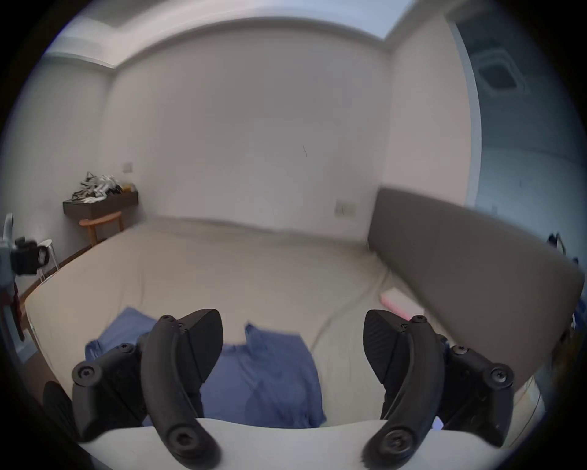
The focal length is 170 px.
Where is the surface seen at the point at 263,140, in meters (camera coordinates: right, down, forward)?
(-0.229, -0.720, 1.183)

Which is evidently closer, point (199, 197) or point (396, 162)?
point (396, 162)

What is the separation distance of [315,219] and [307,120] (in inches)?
31.48

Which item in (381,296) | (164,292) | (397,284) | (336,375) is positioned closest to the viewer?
(336,375)

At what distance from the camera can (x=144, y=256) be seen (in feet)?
2.357

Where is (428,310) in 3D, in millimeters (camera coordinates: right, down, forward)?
(639, 357, 607)

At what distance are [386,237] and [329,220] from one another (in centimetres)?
49.1

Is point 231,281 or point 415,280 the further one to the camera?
point 415,280

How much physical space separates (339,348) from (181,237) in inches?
42.91

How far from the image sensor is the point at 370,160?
124.5 cm

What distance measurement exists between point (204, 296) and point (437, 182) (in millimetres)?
1240

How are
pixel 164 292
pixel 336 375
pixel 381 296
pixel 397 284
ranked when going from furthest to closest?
1. pixel 397 284
2. pixel 381 296
3. pixel 164 292
4. pixel 336 375

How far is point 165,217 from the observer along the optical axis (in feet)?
4.333

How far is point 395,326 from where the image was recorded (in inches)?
2.88

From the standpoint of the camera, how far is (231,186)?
1.300 meters

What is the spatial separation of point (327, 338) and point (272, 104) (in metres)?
1.479

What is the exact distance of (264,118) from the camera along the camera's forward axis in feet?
3.669

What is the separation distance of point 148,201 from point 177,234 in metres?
0.754

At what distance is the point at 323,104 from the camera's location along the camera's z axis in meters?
1.082

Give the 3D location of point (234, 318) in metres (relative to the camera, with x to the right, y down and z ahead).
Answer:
(-0.199, 0.280, 0.518)

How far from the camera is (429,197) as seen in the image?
707mm

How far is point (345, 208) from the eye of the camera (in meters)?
1.383
